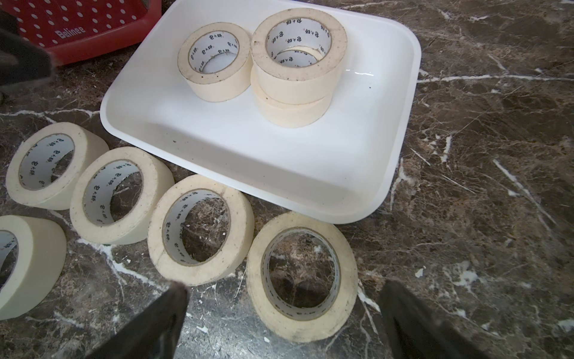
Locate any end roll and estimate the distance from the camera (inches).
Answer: (298, 331), 7in
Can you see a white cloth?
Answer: No
